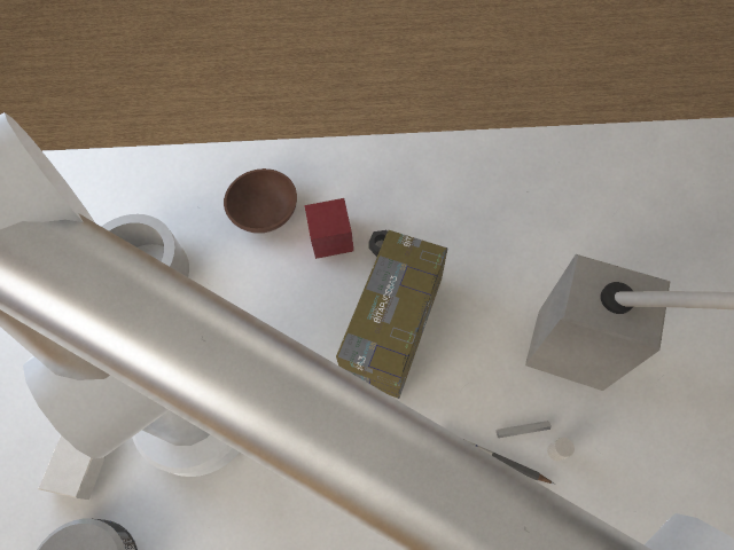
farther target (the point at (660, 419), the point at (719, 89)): The point at (719, 89).
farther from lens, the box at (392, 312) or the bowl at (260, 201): The bowl.
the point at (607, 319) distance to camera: 44.7 centimetres.
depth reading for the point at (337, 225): 59.6 centimetres.
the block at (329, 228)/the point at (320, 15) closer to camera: The block at (329, 228).
